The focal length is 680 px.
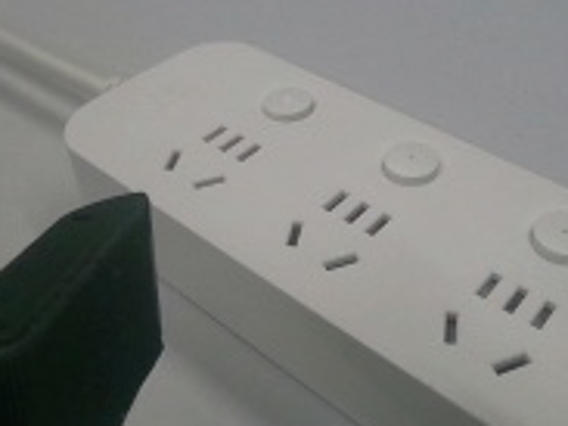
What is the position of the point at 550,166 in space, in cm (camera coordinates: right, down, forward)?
(8.7, -1.5, 21.2)

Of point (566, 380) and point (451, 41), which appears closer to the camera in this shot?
point (566, 380)

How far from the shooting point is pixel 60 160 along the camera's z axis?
0.226 metres

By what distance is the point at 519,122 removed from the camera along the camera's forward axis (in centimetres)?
22.9

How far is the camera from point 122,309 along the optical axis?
84 mm

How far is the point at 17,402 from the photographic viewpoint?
0.064 m

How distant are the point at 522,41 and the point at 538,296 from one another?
0.165m

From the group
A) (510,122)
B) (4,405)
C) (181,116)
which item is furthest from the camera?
(510,122)

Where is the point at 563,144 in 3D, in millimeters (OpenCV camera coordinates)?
(95, -23, 220)

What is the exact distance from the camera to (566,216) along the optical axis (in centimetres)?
14.9

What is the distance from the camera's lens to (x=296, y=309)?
5.59 inches

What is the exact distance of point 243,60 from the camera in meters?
0.206

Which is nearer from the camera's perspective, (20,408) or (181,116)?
(20,408)

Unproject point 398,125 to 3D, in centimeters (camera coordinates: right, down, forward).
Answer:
(3.1, -2.4, 18.0)

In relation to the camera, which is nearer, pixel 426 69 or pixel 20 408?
pixel 20 408

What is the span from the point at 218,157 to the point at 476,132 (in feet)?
0.323

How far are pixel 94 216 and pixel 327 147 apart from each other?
9.5cm

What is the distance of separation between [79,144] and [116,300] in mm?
108

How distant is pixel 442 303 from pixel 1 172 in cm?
15.3

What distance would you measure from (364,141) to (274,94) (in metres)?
0.032

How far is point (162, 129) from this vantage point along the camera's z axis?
0.600 ft

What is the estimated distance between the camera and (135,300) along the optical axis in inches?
3.44

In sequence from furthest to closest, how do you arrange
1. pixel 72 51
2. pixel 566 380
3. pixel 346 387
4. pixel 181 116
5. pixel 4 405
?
pixel 72 51, pixel 181 116, pixel 346 387, pixel 566 380, pixel 4 405
